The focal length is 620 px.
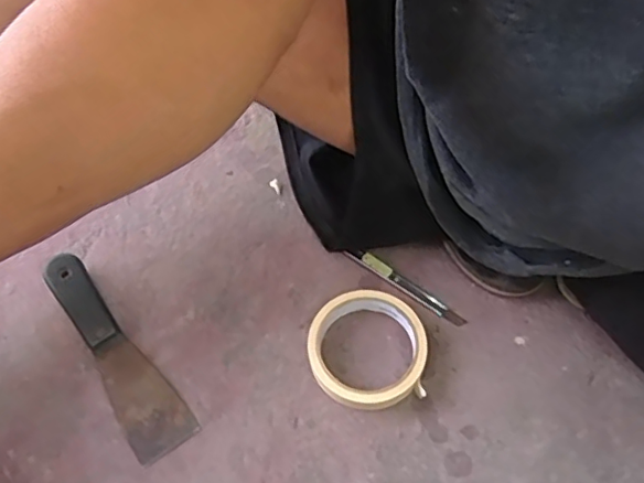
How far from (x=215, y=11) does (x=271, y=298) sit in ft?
0.993

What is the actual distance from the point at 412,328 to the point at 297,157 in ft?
0.704

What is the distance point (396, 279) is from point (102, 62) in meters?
0.339

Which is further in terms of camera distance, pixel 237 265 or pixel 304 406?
pixel 237 265

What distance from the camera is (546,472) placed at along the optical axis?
44.6 centimetres

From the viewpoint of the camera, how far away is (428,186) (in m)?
0.453

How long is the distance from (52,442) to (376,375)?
0.256 m

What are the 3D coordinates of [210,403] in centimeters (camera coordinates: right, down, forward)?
(-8.7, 12.6, 48.2)

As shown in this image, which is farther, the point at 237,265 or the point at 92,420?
the point at 237,265

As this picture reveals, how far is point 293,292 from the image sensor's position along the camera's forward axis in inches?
21.23

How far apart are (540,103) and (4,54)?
245mm

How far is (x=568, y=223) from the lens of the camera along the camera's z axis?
1.166ft

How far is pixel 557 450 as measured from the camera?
1.494ft

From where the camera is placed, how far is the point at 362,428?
1.546ft

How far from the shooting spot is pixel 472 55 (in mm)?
313

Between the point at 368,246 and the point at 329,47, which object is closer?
the point at 329,47

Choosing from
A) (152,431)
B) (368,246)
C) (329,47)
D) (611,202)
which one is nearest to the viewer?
(611,202)

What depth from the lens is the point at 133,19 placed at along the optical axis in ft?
0.843

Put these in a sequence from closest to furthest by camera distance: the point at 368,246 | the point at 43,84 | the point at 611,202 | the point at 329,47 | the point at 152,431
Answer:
the point at 43,84, the point at 611,202, the point at 329,47, the point at 152,431, the point at 368,246

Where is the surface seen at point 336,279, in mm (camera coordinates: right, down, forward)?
(13, 34, 546)

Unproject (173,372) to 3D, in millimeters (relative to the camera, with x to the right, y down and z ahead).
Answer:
(-120, 106, 499)

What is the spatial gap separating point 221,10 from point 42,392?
0.367m

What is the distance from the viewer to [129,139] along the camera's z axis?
0.267 m
